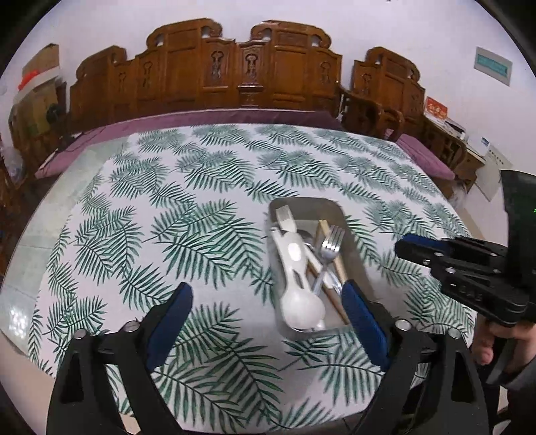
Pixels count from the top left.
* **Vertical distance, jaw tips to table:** 14.7 cm
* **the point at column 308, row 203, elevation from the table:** 4.2 cm
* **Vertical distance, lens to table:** 26.8 cm
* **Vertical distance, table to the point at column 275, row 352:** 0.0 cm
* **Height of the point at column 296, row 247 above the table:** 2.1 cm
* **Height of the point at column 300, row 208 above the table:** 3.2 cm
